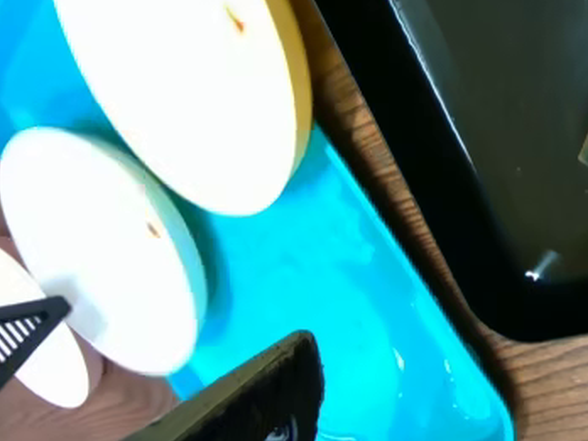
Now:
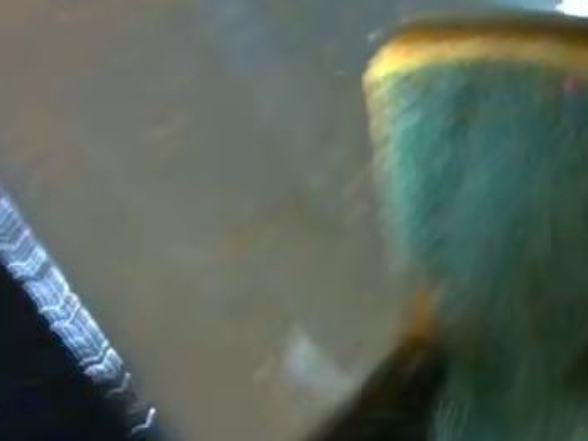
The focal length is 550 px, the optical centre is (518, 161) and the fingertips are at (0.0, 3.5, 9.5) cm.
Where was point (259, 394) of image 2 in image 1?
[533, 89]
